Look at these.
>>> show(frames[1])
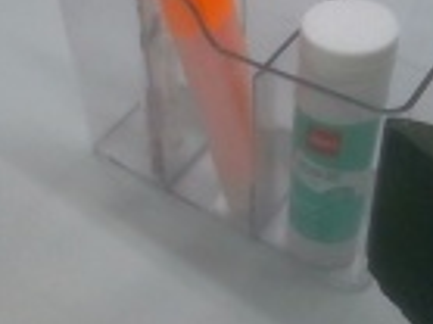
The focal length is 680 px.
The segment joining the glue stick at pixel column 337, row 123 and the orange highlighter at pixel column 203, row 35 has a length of forty-six millimetres.
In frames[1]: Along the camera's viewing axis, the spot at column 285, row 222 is two hundred forty-five millimetres out.
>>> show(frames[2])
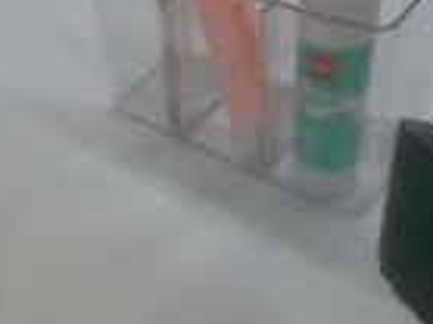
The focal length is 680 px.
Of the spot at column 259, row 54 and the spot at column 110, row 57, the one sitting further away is the spot at column 110, row 57.
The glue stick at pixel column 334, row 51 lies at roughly two hundred twenty-seven millimetres from the camera.
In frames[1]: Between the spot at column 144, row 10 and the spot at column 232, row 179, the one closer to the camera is the spot at column 144, row 10.
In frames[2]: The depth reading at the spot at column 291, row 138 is two hundred sixty-five millimetres.
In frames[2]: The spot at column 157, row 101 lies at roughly two hundred ninety-nine millimetres from the camera.
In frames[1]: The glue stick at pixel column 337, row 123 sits one hundred ninety-eight millimetres from the camera.
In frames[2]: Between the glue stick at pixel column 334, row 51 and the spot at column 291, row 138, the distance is forty-eight millimetres.
